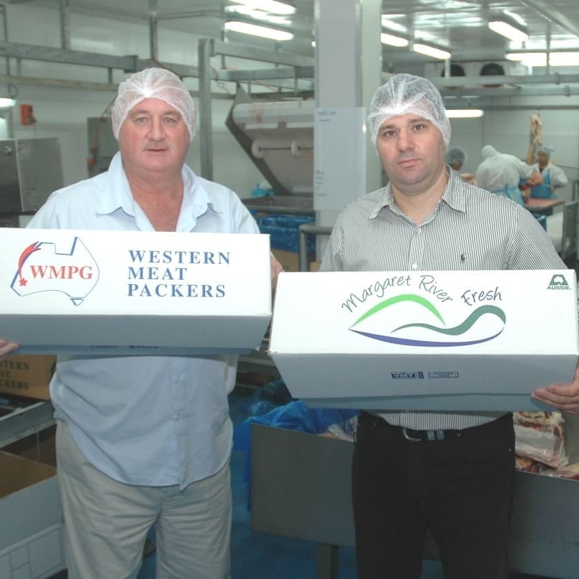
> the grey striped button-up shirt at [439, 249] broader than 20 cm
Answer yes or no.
yes
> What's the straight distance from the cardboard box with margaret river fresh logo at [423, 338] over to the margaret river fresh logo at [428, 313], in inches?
2.2 in
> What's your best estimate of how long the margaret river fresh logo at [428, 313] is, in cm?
32.3 cm
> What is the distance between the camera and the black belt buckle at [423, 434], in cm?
235.4 cm
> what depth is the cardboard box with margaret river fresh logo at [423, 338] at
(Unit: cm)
215.3 cm
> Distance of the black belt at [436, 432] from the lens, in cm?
234.4 cm
